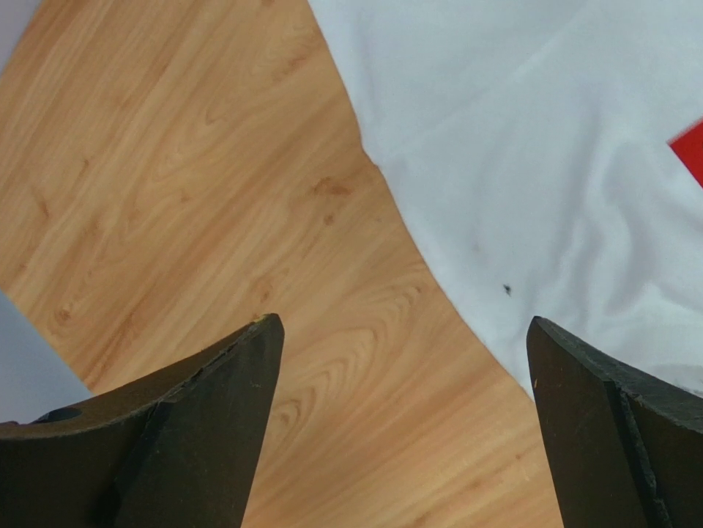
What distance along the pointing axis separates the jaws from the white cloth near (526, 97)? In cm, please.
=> 16.0 cm
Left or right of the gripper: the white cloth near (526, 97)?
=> Right
